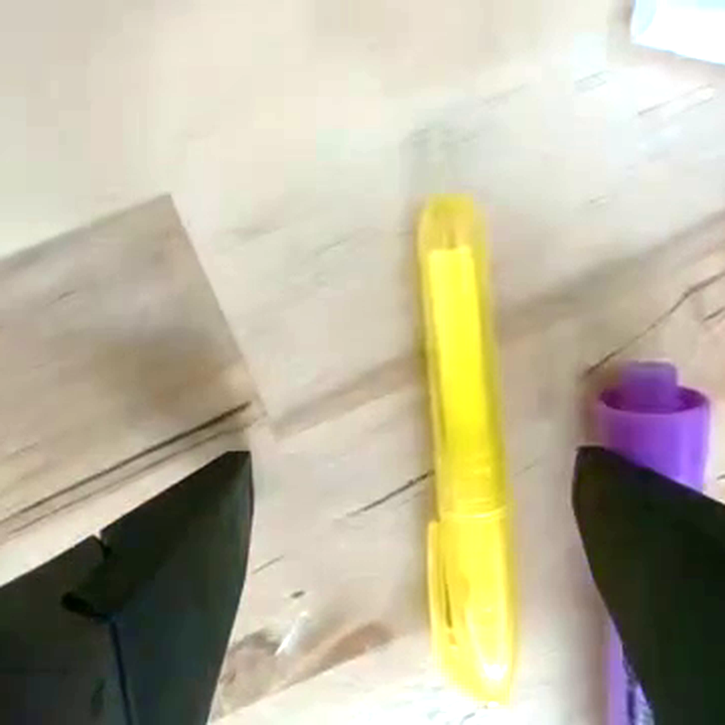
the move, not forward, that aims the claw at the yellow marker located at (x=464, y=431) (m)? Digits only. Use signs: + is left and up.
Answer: [-0.007, +0.006]
